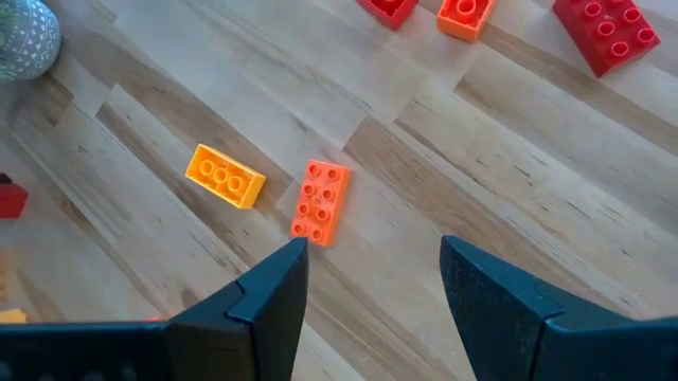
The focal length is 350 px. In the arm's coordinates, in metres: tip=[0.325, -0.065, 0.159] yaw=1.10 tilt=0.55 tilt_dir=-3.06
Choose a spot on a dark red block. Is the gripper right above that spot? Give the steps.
Dark red block: at (612, 35)
Spot straight below the gripper: (425, 236)
Error right in the picture ≈ 0.128 m
Error up in the picture ≈ 0.135 m
Picture right, in the arm's axes = (cos(yaw), sin(yaw)) = (cos(1.10), sin(1.10)) = (0.454, 0.891)
Picture up, in the arm's axes = (-sin(yaw), cos(yaw)) = (-0.891, 0.454)
Move = error right * picture right + error up * picture up = 0.128 * (0.454, 0.891) + 0.135 * (-0.891, 0.454) = (-0.062, 0.175) m
Target = tip + move = (0.325, -0.065) + (-0.062, 0.175) = (0.263, 0.110) m
Length of the move = sqrt((-0.062)^2 + 0.175^2) = 0.186 m
Lined up (within 0.02 m)? 0.186 >= 0.02, so no
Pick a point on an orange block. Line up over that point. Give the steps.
Orange block: at (325, 180)
Spot straight below the gripper: (425, 236)
Error right in the picture ≈ -0.073 m
Error up in the picture ≈ 0.044 m
Picture right, in the arm's axes = (cos(yaw), sin(yaw)) = (cos(1.10), sin(1.10)) = (0.454, 0.891)
Picture up, in the arm's axes = (-sin(yaw), cos(yaw)) = (-0.891, 0.454)
Move = error right * picture right + error up * picture up = -0.073 * (0.454, 0.891) + 0.044 * (-0.891, 0.454) = (-0.072, -0.045) m
Target = tip + move = (0.325, -0.065) + (-0.072, -0.045) = (0.253, -0.110) m
Length of the move = sqrt((-0.072)^2 + (-0.045)^2) = 0.085 m
Already lined up (within 0.02 m)? 0.085 >= 0.02, so no
